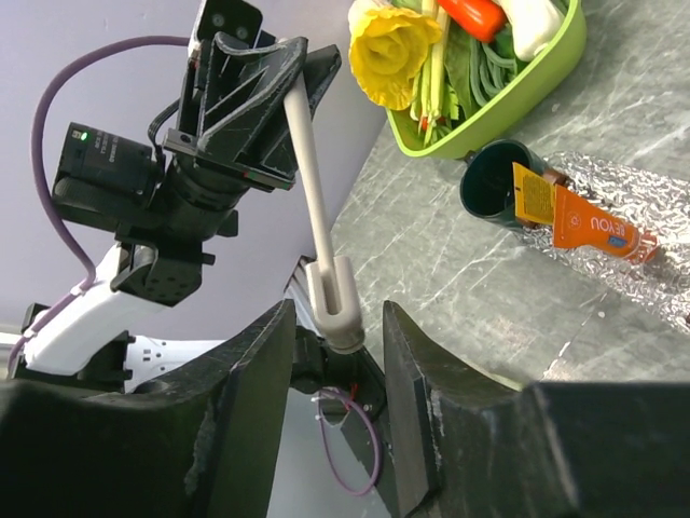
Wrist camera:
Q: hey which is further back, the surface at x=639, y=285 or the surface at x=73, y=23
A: The surface at x=73, y=23
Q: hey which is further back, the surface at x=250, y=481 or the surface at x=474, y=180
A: The surface at x=474, y=180
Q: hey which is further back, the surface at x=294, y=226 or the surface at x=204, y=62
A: The surface at x=294, y=226
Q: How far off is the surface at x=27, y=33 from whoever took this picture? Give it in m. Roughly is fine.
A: 0.57 meters
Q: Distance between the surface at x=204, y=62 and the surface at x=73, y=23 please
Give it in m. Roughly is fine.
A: 0.47 meters
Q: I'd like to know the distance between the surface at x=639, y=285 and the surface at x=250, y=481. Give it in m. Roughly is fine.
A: 0.43 meters
